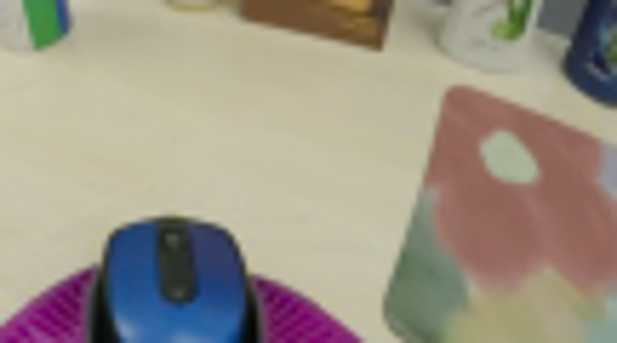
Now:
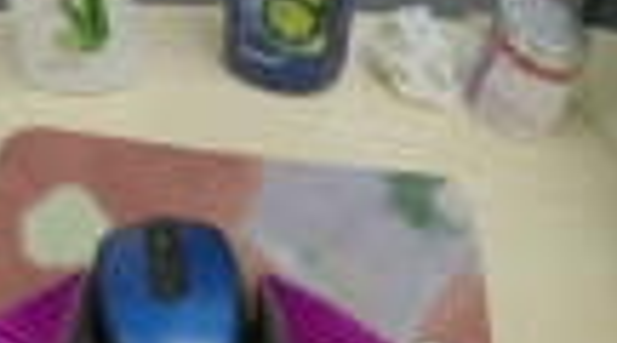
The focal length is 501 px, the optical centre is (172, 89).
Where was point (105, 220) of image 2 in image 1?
[531, 158]
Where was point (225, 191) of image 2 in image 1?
[587, 155]
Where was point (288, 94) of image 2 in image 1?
[600, 103]
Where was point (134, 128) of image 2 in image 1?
[527, 103]
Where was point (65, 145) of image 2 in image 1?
[491, 104]
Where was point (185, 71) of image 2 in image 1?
[544, 73]
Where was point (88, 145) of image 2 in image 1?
[506, 107]
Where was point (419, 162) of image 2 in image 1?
out of view
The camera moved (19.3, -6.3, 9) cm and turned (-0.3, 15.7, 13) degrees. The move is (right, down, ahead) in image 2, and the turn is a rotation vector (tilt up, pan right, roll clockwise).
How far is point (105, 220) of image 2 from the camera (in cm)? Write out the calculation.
Same point in image 1: (531, 158)
Lens distortion: too large to triangulate
Depth by eye ≈ 23.0 cm
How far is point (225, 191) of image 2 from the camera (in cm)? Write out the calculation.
Same point in image 1: (587, 155)
Lens distortion: too large to triangulate
Depth by eye ≈ 24.0 cm
